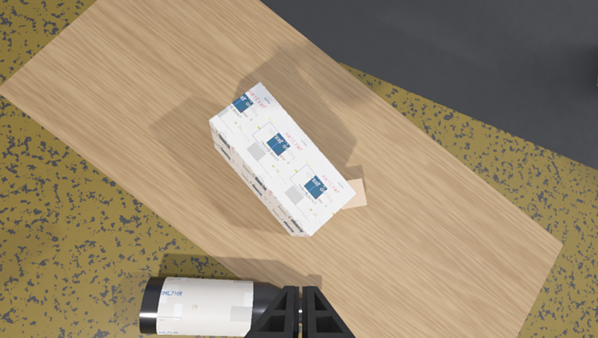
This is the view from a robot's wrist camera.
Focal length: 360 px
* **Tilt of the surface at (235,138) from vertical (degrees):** 90
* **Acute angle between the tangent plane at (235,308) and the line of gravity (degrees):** 80
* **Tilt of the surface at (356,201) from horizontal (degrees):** 0
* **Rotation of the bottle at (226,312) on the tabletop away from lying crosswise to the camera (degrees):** 4
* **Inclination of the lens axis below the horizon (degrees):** 76
